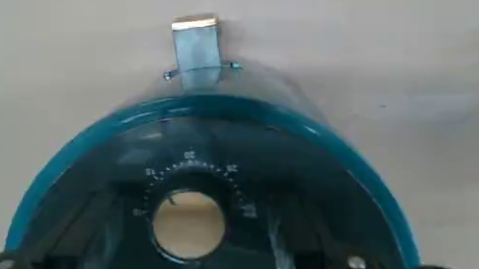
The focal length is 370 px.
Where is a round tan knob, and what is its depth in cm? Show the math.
Pixel: (187, 224)
Edge pixels: (153, 224), (225, 224)
Apparent span = 225 − 153 = 72 px
Actual span ≈ 3.0 cm
Depth = focal length × actual span / apparent span = 370 × 3.0 / 72 = 15.4 cm
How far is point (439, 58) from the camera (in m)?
0.416
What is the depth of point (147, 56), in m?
0.432
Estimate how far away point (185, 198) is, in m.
0.153
